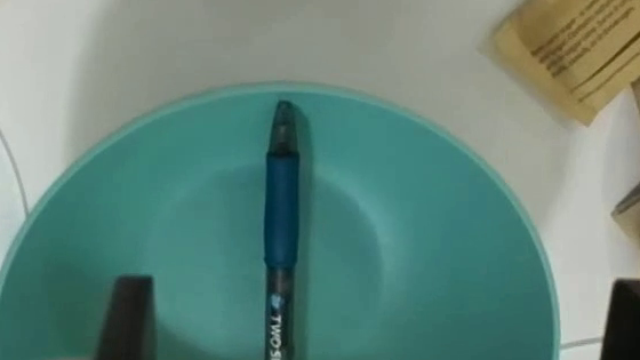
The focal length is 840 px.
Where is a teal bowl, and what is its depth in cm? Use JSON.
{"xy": [423, 282], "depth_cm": 30.1}
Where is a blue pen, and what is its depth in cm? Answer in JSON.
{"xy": [281, 191], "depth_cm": 27.7}
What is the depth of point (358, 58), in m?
0.286
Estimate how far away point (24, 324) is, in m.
0.253
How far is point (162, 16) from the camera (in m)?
0.278
